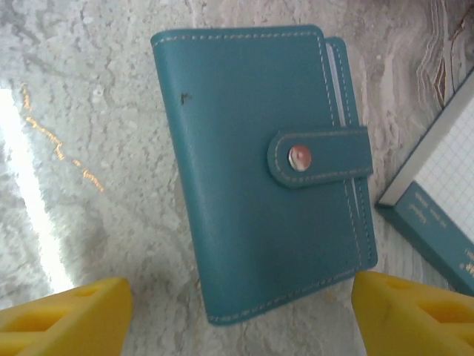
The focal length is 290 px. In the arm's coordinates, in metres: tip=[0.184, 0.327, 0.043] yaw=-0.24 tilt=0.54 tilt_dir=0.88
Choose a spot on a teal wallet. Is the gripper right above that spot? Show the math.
Teal wallet: at (259, 170)
Where the gripper would land: (234, 280)
Offset right in the image ≈ 0.010 m
Offset up in the image ≈ 0.039 m
Image right, in the arm's axes = (cos(yaw), sin(yaw)) = (cos(-0.24), sin(-0.24)) = (0.971, -0.238)
Image up, in the arm's axes = (-sin(yaw), cos(yaw)) = (0.238, 0.971)
Move = offset right × image right + offset up × image up = 0.010 × (0.971, -0.238) + 0.039 × (0.238, 0.971) = (0.019, 0.035) m
Goal = tip + move = (0.184, 0.327) + (0.019, 0.035) = (0.203, 0.362) m
Distance to move = √(0.019² + 0.035²) = 0.040 m
Lined up (within 0.02 m)? 0.040 ≥ 0.02, so no
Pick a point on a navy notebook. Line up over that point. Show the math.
Navy notebook: at (437, 222)
Where the gripper would land: (234, 280)
Offset right in the image ≈ 0.095 m
Offset up in the image ≈ 0.015 m
Image right, in the arm's axes = (cos(yaw), sin(yaw)) = (cos(-0.24), sin(-0.24)) = (0.971, -0.238)
Image up, in the arm's axes = (-sin(yaw), cos(yaw)) = (0.238, 0.971)
Move = offset right × image right + offset up × image up = 0.095 × (0.971, -0.238) + 0.015 × (0.238, 0.971) = (0.096, -0.008) m
Goal = tip + move = (0.184, 0.327) + (0.096, -0.008) = (0.280, 0.319) m
Distance to move = √(0.096² + (-0.008)²) = 0.096 m
Lined up already (within 0.02 m)? 0.096 ≥ 0.02, so no
